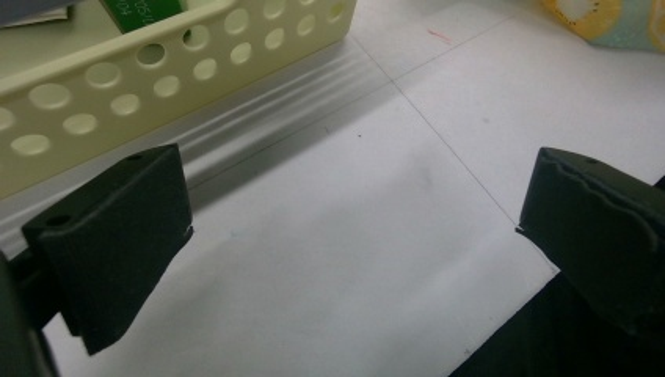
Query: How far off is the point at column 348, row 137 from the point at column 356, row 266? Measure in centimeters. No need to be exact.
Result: 6 centimeters
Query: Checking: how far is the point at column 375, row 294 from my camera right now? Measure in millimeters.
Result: 126 millimeters
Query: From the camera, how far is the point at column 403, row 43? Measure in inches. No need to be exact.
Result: 7 inches
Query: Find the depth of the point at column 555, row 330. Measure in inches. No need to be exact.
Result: 5 inches
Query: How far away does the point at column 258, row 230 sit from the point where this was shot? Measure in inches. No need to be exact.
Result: 5 inches
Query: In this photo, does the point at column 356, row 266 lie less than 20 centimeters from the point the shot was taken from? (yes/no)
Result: yes
